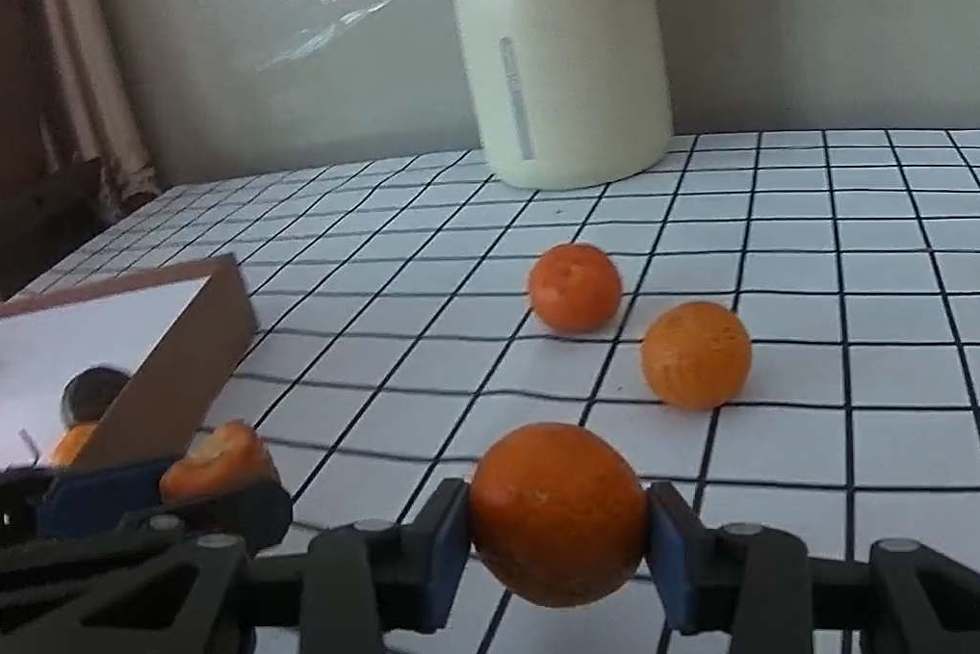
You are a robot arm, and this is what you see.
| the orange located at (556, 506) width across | 3 centimetres |
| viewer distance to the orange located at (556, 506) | 12 centimetres |
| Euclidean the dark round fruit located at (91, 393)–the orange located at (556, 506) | 26 centimetres |
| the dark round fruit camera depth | 28 centimetres |
